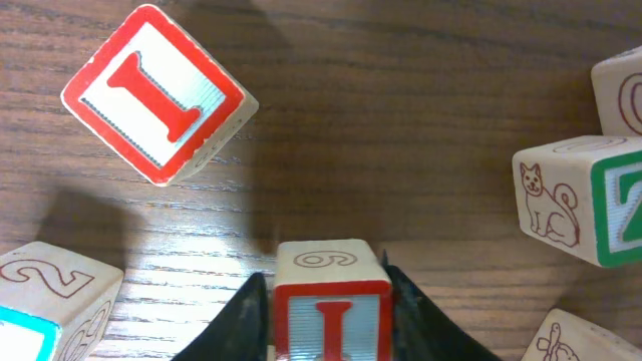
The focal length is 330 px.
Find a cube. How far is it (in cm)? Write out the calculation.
Pixel: (333, 287)
Endpoints: (274, 300), (391, 300)
Apparent size = 391 - 274 = 117 px
Physical size ~ 2.9 cm
Depth = focal length * physical size / apparent size = 330 * 2.9 / 117 = 8.2 cm
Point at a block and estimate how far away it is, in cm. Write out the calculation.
Pixel: (152, 94)
Endpoints: (113, 149), (204, 50)
Apparent size = sqrt((204 - 113)**2 + (149 - 50)**2) = 134 px
Physical size ~ 3.0 cm
Depth = focal length * physical size / apparent size = 330 * 3.0 / 134 = 7.4 cm
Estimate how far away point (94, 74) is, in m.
0.070
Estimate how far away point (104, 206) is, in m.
0.103
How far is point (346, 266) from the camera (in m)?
0.087
